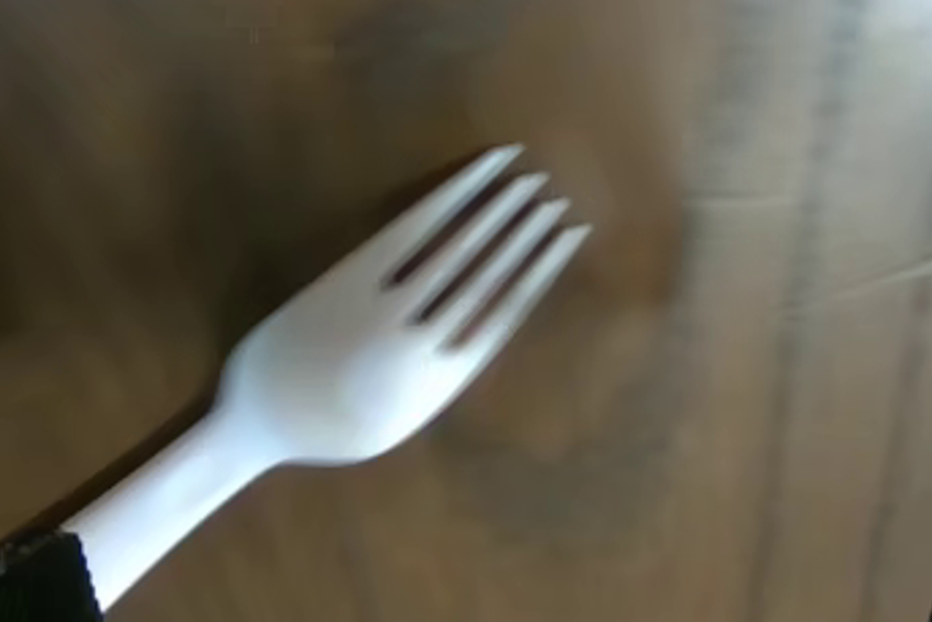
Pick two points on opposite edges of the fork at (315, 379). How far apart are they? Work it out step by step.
Real size ≈ 2.4 cm
Edge pixels: (269, 319), (373, 454)
Size in pixels = √((373 − 269)² + (454 − 319)²) = 170 px
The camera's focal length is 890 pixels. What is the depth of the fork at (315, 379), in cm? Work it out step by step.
Distance = focal length × real size ÷ size in pixels = 890 × 2.4 ÷ 170 = 12.6 cm
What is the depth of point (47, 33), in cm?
10.5
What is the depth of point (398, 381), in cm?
12.4
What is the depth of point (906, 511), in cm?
15.0
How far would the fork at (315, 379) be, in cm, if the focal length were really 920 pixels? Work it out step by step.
Distance = focal length × real size ÷ size in pixels = 920 × 2.4 ÷ 170 = 13.0 cm
